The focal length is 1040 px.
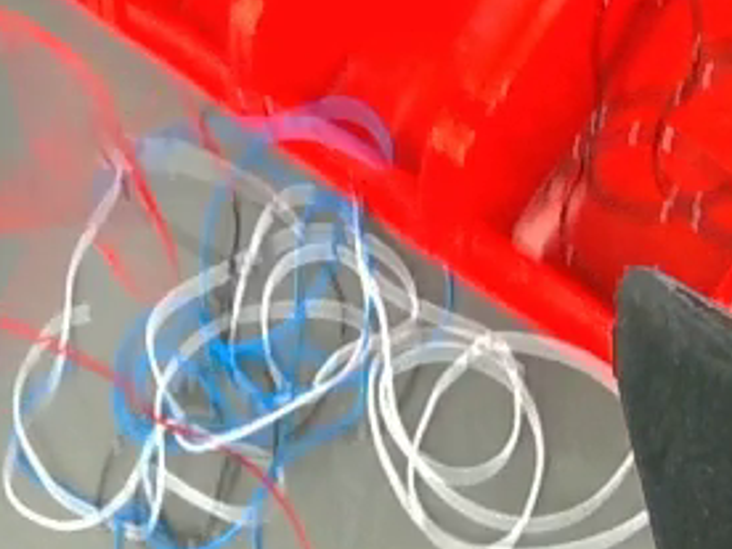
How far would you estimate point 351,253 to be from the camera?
496 mm

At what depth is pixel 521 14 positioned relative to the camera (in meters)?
0.39

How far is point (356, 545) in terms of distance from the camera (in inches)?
18.32

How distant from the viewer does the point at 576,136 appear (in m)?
0.45

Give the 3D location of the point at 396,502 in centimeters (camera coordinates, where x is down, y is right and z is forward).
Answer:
(9.6, 1.3, 46.2)

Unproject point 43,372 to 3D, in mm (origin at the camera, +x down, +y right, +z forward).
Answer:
(51, -172, 559)

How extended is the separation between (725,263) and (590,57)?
0.324 ft

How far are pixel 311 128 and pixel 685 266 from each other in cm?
16.9

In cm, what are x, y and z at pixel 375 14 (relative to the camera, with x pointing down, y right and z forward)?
(-12.9, 0.5, 50.5)

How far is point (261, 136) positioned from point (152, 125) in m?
0.07

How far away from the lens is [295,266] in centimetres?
50.7

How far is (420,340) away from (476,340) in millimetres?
26

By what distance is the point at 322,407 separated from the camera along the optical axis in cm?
48.6

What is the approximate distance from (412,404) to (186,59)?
0.665 ft

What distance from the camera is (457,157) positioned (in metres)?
0.40

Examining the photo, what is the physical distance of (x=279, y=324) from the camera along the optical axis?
19.84 inches

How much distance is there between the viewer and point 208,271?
1.733ft

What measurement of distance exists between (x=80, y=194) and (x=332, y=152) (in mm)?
187
